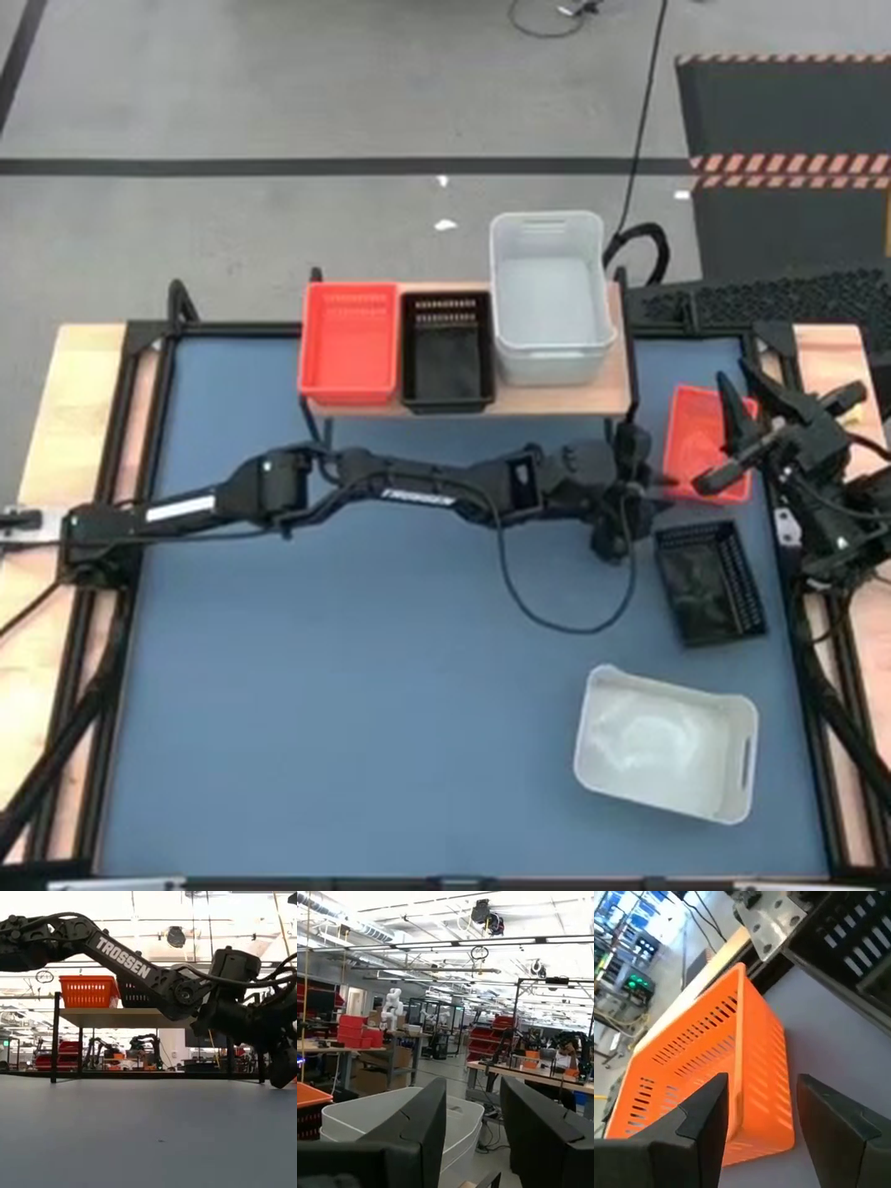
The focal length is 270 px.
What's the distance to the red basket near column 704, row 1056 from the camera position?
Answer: 24.7 centimeters
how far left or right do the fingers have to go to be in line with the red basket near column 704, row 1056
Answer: left by 4.3 centimeters
